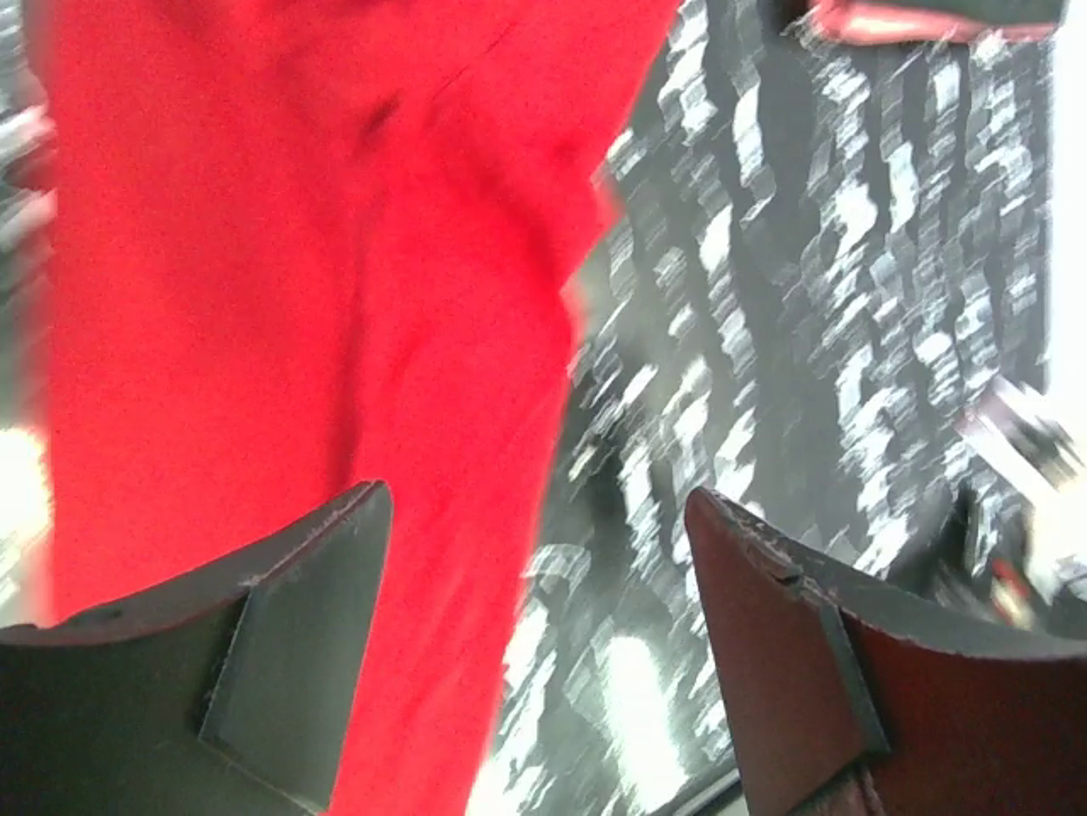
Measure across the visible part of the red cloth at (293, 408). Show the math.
Actual span ~ 22.0 cm
Endpoints: (48, 408), (561, 408)
Span in pixels = 561 - 48 = 513 px
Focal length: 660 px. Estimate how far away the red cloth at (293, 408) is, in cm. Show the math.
Distance = focal length * actual span / span in pixels = 660 * 22.0 / 513 = 28.3 cm
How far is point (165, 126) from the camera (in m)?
0.245
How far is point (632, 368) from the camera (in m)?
0.378
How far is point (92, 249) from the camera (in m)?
0.242
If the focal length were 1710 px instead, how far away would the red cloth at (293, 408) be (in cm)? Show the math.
Distance = focal length * actual span / span in pixels = 1710 * 22.0 / 513 = 73.3 cm
